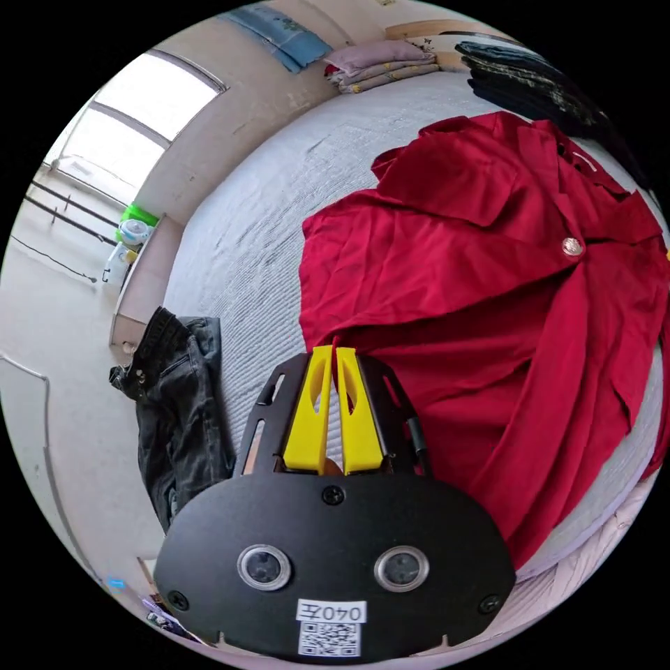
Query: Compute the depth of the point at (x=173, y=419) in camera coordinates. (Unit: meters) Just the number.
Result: 0.317
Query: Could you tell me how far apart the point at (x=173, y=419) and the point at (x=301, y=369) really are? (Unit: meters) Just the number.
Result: 0.432
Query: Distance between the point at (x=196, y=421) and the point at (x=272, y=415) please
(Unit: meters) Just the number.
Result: 0.315
